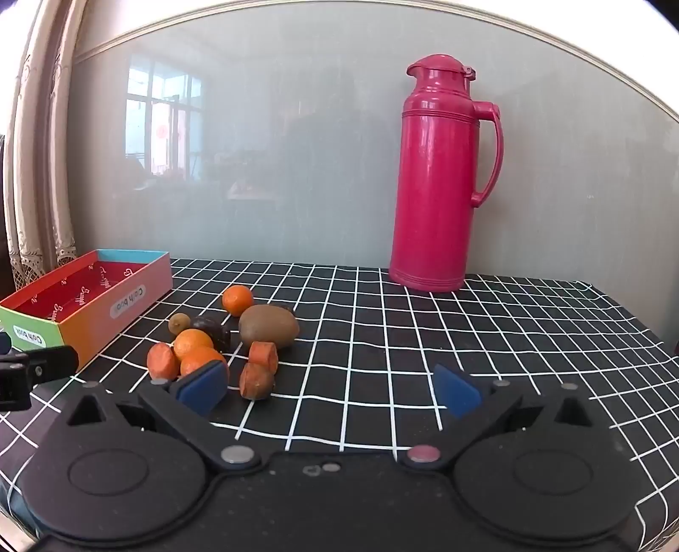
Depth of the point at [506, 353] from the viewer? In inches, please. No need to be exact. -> 13 in
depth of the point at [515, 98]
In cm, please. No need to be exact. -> 46 cm
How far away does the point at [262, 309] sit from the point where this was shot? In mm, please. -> 317 mm
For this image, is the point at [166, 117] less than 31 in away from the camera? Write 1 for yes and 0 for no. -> 1
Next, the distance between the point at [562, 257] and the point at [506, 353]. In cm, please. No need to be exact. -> 41 cm
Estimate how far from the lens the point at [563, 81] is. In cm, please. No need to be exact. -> 42 cm
